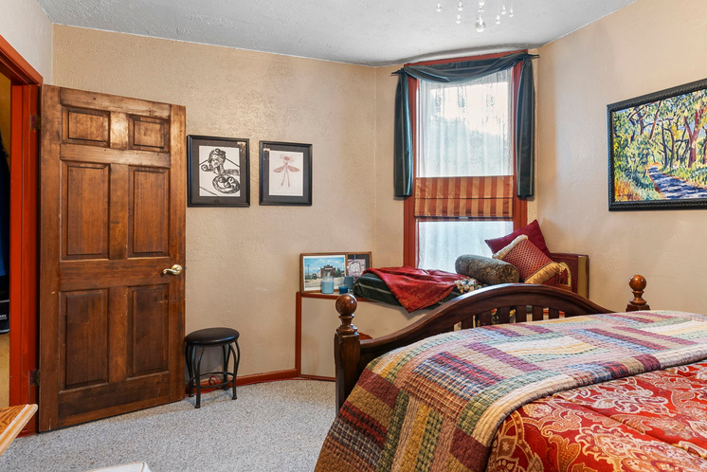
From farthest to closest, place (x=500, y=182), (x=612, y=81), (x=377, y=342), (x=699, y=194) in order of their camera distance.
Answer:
(x=500, y=182) > (x=612, y=81) > (x=699, y=194) > (x=377, y=342)

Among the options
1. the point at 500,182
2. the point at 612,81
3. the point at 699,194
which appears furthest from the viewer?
the point at 500,182

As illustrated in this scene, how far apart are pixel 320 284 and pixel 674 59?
2.93 m

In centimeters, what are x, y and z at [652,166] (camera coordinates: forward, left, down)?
(268, -180, -42)

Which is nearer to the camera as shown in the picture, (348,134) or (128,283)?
(128,283)

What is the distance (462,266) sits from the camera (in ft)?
10.9

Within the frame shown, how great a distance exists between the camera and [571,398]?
1048 millimetres

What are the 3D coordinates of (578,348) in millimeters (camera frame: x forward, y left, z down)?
(1385, -682, 338)

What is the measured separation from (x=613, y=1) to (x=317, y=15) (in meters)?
1.89

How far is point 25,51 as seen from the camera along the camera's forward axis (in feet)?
9.30

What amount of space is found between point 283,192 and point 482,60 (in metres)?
1.95

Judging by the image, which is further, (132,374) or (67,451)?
(132,374)

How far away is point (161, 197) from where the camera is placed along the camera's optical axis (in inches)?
135

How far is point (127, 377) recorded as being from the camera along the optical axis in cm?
334

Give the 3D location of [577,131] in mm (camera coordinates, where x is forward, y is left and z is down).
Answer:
(3230, -1610, -751)

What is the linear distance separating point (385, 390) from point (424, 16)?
2.57 m

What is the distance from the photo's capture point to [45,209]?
3073mm

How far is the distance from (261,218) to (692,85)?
3077 millimetres

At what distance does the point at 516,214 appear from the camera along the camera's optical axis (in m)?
3.65

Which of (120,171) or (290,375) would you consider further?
(290,375)

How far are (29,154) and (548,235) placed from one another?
3.56 m

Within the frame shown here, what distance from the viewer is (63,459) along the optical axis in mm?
2744

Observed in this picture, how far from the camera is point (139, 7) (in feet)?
10.2
